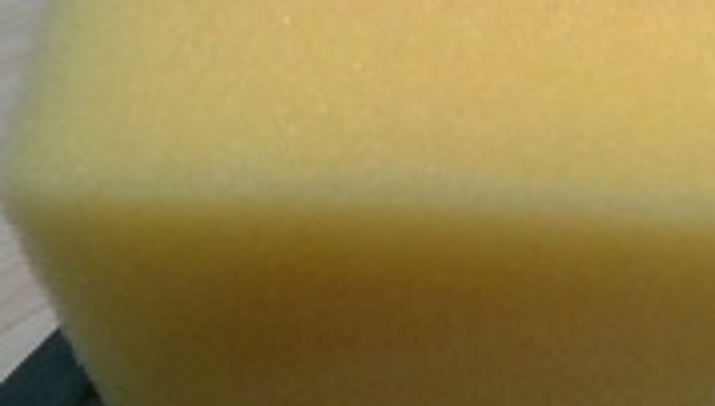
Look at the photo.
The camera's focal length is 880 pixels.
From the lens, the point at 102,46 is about 5 cm away.
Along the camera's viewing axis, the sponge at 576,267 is 5 cm out.
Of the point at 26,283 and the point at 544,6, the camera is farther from the point at 26,283.
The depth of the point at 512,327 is 5 cm.
